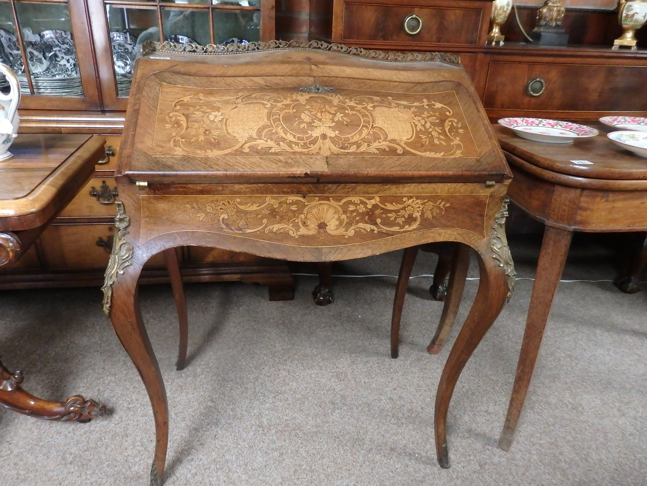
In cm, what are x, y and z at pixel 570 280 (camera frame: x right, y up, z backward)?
(121, -18, -224)

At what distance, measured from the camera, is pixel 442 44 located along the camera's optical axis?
5.12 feet

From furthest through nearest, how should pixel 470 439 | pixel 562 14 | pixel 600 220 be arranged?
1. pixel 562 14
2. pixel 470 439
3. pixel 600 220

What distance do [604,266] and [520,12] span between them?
1332mm

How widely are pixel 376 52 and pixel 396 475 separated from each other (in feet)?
3.68

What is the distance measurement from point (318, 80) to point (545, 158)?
56cm

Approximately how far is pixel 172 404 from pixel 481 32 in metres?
1.59

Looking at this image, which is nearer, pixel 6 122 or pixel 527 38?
pixel 6 122

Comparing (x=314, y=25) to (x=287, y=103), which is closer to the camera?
(x=287, y=103)

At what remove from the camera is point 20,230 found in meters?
0.95

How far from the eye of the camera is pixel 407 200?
0.96m

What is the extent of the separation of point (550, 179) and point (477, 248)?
227 mm

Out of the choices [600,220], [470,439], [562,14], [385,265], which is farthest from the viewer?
[385,265]

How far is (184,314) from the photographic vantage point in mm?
1492

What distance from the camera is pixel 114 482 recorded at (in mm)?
1164

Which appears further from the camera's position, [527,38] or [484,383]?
[527,38]

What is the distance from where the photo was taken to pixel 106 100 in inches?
63.2

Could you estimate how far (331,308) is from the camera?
1925 mm

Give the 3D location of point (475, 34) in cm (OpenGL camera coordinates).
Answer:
(52, 72, -157)

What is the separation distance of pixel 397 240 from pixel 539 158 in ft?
1.31

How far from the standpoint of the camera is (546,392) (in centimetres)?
151

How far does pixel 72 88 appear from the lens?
159 cm

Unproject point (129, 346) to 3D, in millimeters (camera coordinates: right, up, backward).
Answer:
(-418, -223, -985)
